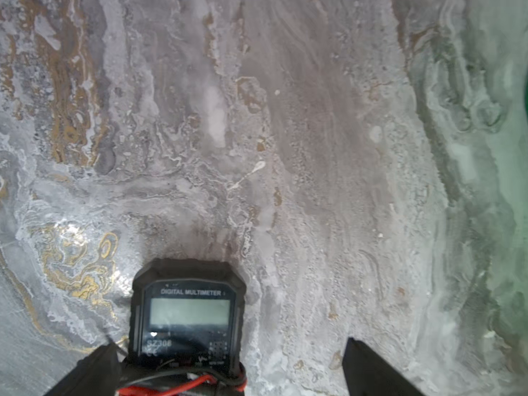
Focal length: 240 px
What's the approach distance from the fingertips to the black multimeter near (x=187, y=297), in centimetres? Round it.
about 4cm

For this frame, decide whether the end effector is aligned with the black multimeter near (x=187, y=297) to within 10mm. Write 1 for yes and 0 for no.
0

